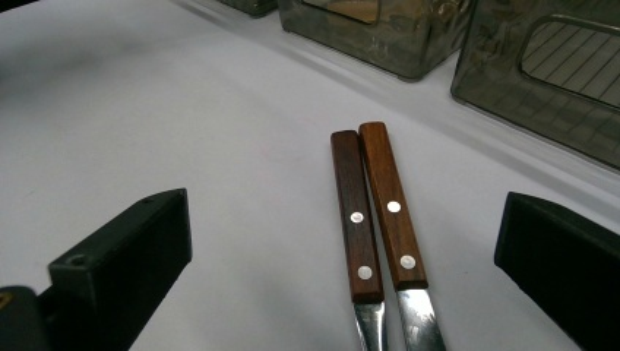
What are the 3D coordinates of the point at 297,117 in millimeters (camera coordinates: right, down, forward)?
(-8, -38, 210)

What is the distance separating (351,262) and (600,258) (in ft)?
0.274

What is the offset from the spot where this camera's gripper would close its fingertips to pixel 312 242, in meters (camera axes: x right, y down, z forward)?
(-0.008, 0.025, 0.038)

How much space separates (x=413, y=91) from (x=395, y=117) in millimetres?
30

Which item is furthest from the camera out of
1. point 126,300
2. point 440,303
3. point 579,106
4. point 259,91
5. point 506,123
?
point 259,91

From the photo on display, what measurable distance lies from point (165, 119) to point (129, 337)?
0.189 meters

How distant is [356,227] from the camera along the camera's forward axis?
14.1cm

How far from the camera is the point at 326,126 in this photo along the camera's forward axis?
0.201 metres

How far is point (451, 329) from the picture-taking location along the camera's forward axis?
119mm

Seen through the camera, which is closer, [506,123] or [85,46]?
[506,123]

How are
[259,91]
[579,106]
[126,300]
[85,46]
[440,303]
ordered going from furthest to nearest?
[85,46] > [259,91] > [579,106] > [440,303] > [126,300]

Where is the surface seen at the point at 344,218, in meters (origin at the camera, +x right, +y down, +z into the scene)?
(0.016, 0.020, 0.146)

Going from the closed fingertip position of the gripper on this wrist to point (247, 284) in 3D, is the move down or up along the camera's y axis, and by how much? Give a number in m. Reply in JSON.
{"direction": "down", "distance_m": 0.042}

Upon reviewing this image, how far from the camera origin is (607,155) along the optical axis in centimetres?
15.6

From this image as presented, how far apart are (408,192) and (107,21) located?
1.271 ft

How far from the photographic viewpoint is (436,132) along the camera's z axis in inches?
7.36

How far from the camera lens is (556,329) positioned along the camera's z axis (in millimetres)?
115

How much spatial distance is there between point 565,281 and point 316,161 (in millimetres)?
131

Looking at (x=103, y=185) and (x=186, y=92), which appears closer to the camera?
(x=103, y=185)

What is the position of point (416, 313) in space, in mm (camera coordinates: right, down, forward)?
(40, 53, 120)

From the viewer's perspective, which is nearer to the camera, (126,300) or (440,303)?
(126,300)

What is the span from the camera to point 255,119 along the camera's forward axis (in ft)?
0.703

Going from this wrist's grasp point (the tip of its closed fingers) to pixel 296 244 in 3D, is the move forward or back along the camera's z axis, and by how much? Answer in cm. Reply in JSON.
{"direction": "forward", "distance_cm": 3.8}

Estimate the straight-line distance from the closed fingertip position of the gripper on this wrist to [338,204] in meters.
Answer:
0.051

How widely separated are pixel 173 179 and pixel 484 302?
0.554 feet

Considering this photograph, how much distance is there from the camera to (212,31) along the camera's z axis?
31.0 centimetres

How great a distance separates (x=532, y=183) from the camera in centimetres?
15.7
